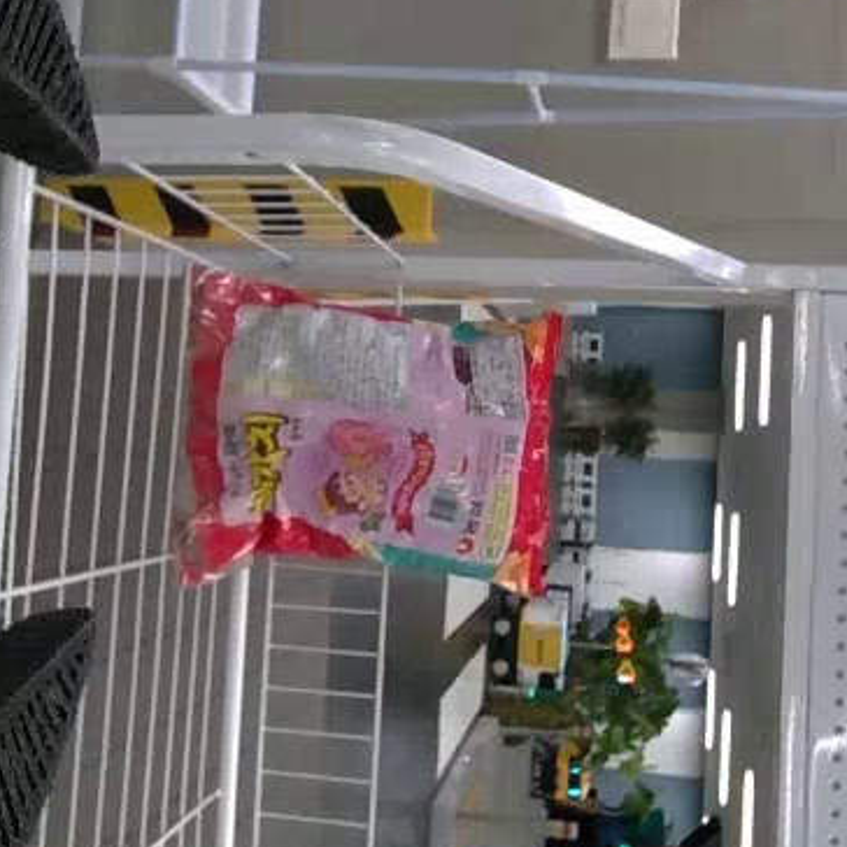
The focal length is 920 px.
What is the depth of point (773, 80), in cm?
155.1
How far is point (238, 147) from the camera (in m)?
0.341
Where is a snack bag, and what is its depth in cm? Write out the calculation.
Position in the image: (350, 431)
Endpoints: (187, 428), (547, 449)
Span in pixels = √((547 - 187)² + (449 - 428)²) = 361 px
Actual span ≈ 20.6 cm
Depth = focal length · actual span / span in pixels = 920 · 20.6 / 361 = 52.5 cm
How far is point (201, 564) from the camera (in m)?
0.513
